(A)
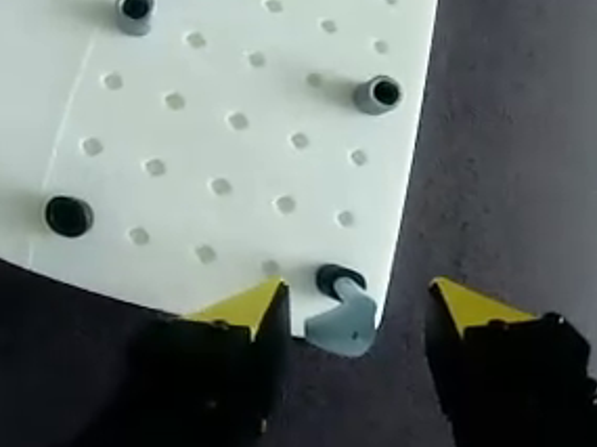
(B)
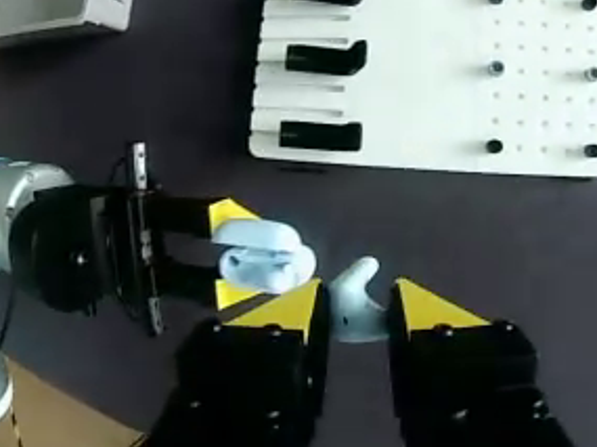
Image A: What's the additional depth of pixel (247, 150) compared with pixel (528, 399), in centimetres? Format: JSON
{"result_cm": 6.3}
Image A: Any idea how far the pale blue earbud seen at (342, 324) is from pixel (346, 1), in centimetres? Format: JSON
{"result_cm": 10.6}
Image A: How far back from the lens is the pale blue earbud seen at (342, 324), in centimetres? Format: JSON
{"result_cm": 11.0}
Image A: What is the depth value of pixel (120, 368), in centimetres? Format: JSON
{"result_cm": 12.8}
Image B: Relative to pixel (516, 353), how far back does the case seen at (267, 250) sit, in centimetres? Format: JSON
{"result_cm": 15.9}
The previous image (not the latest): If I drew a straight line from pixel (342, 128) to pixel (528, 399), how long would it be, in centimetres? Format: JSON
{"result_cm": 10.0}
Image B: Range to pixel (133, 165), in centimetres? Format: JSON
{"result_cm": 27.6}
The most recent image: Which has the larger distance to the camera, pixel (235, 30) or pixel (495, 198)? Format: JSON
{"result": "pixel (235, 30)"}
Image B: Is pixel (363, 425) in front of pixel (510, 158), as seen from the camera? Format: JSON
{"result": false}
